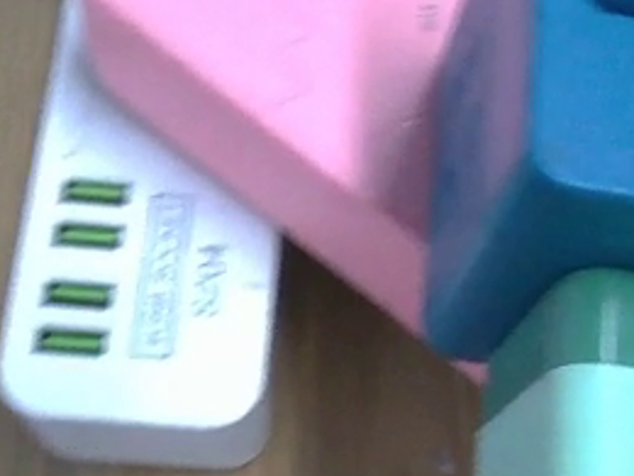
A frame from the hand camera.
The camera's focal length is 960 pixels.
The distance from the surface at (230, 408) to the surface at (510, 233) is 8.2 cm.
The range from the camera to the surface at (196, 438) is 17.9 cm.
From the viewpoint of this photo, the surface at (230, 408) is 17.6 cm away.
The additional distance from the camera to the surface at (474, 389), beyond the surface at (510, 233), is 8.5 cm.
